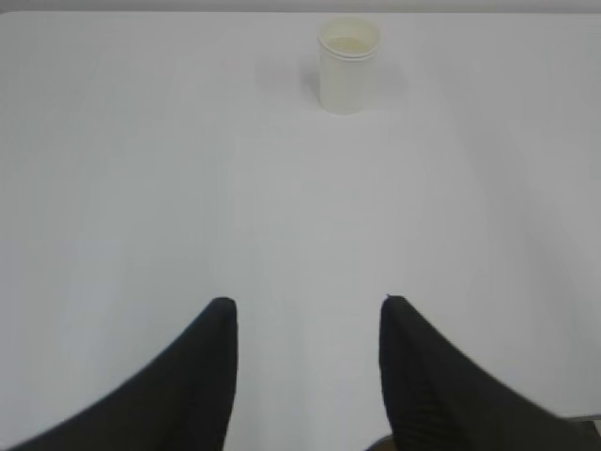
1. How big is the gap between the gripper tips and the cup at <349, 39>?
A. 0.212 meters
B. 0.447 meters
B
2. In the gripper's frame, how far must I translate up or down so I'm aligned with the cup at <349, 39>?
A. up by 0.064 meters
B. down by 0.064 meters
A
